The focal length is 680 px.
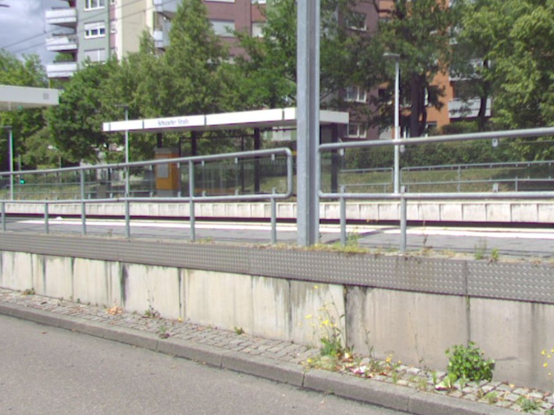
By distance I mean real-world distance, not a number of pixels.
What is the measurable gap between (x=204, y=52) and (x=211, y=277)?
32411mm

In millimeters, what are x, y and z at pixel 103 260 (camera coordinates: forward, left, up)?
(8513, 2071, -615)

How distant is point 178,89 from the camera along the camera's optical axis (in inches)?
1421

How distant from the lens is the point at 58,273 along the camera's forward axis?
30.9ft

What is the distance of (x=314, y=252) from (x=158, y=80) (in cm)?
3307

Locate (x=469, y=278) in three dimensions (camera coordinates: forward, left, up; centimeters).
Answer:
(478, -139, -49)

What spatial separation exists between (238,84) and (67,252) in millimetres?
31052

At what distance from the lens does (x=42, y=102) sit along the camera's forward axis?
46.1ft

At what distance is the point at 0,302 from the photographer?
32.3 feet

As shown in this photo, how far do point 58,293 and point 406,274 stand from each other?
230 inches

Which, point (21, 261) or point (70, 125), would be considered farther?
point (70, 125)

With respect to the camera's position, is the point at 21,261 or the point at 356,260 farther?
the point at 21,261

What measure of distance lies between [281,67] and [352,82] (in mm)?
4576

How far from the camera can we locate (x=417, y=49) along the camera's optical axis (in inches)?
1354

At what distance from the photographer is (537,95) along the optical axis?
21.8m

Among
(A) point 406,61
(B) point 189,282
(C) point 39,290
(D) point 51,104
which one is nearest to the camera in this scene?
(B) point 189,282

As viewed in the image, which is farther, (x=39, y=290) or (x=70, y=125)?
(x=70, y=125)

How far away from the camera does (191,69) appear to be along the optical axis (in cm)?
3664

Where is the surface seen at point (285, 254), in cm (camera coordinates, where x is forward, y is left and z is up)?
(614, -10, -41)

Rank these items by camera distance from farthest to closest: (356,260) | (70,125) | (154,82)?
1. (70,125)
2. (154,82)
3. (356,260)

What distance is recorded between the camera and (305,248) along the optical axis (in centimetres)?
604

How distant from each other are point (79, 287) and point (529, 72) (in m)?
17.8

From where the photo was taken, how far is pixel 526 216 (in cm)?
1366
